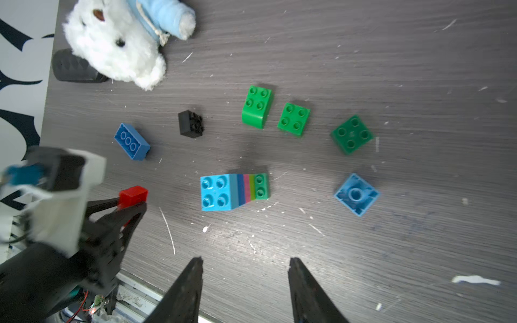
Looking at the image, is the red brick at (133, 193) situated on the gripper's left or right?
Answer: Left
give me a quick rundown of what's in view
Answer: Toy building bricks, mostly blue and green, are scattered on a dark wood-grain surface, with a few joined together in the middle. A white plush toy lies at the top left, and a dark mechanical arm reaches in from the left next to a red brick. Two black gripper tips show at the bottom edge.
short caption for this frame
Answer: Toy bricks scattered on a dark wood-grain surface
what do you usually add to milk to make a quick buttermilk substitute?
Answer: Lemon juice or vinegar
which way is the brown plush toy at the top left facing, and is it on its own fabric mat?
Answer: The plush toy there is white, not brown, and it's lying on the dark wood-grain surface.
